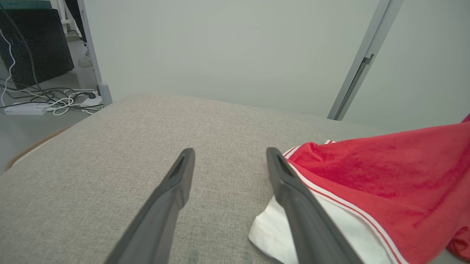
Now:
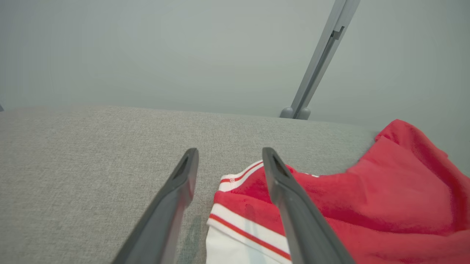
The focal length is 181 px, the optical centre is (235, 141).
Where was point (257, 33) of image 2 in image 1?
[302, 57]
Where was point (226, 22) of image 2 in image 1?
[279, 49]
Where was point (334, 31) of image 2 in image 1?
[365, 58]
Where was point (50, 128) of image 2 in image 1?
[175, 100]
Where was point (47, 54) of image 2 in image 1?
[155, 65]
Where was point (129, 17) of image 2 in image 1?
[213, 44]
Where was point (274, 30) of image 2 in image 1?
[315, 55]
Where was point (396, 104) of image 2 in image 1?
[432, 124]
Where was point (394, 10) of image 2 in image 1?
[421, 41]
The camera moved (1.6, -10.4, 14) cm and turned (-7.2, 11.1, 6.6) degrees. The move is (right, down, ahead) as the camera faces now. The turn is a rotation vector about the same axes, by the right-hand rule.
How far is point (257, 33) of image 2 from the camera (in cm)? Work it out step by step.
In image 1: (302, 57)
Lens distortion: small
With the camera's turn undone = (302, 57) rotated by (7.2, -11.1, -6.6) degrees = (256, 27)
Parallax in y = 27 - 33 = -6 px, too small to triangulate
Estimated depth: about 46.9 cm
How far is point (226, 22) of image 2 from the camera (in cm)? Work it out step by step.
In image 1: (279, 49)
Lens distortion: small
With the camera's turn undone = (279, 49) rotated by (7.2, -11.1, -6.6) degrees = (232, 18)
Parallax in x = 232 - 226 = 6 px, too small to triangulate
Estimated depth: about 44.5 cm
